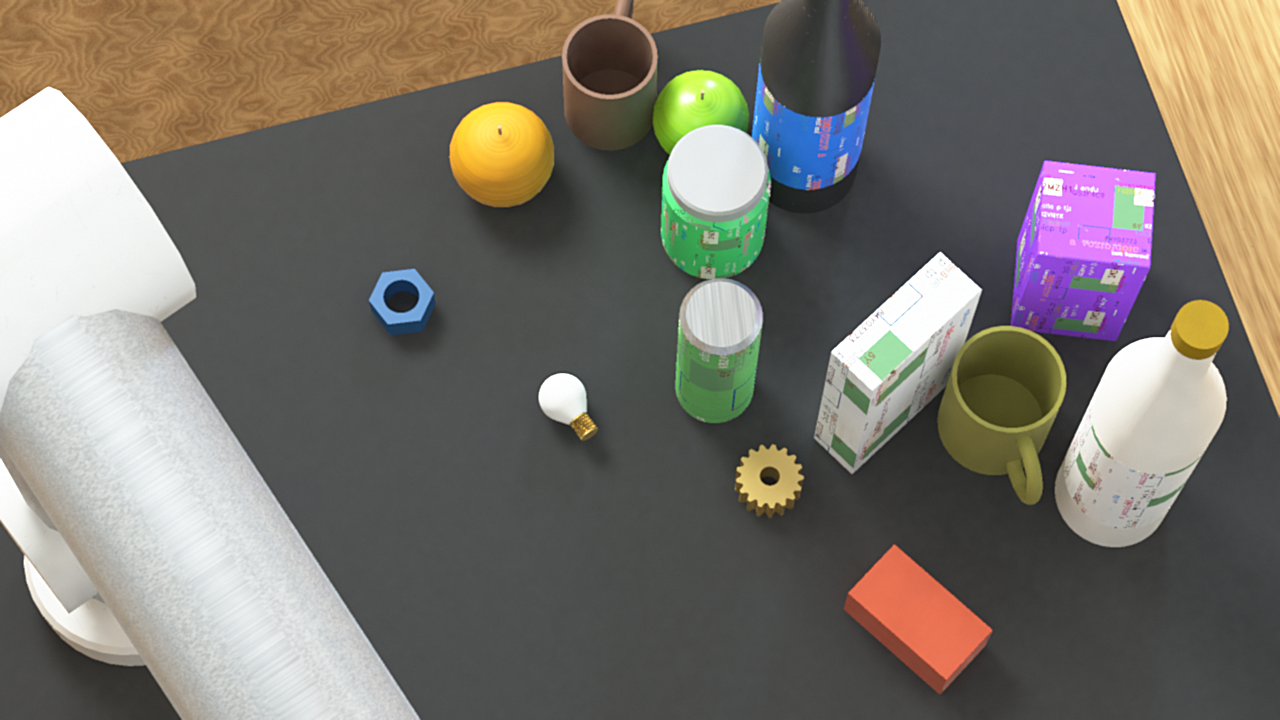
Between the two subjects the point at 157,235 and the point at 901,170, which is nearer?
the point at 157,235

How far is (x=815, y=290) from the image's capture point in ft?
6.095

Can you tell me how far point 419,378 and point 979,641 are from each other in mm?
419

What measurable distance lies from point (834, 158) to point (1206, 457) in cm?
32.3

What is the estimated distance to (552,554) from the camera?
1786 mm

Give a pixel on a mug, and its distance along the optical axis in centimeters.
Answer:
(610, 79), 191.2 centimeters

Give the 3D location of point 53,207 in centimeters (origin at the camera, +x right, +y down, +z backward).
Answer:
(-23.8, -6.2, -109.0)

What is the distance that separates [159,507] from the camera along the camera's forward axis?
1.099 meters

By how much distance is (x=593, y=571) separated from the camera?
1782mm

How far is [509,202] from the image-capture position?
6.053 feet

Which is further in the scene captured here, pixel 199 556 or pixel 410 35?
pixel 410 35

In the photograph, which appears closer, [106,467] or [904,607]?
[106,467]

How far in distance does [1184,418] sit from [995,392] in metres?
0.245

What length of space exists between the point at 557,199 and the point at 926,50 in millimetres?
289

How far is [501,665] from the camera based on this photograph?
1.759 metres

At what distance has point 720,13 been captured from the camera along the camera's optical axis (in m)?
2.645

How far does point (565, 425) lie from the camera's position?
71.65 inches

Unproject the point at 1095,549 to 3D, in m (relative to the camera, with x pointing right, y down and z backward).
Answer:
(0.304, 0.126, -1.791)
